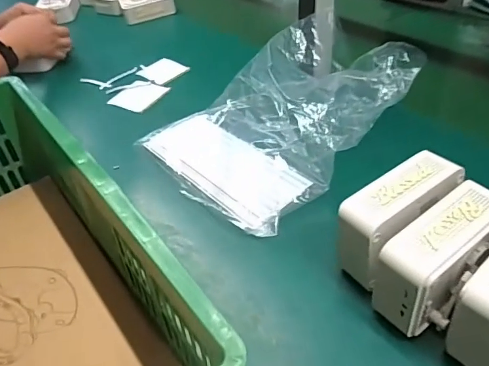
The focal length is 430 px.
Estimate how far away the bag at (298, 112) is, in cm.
59.9
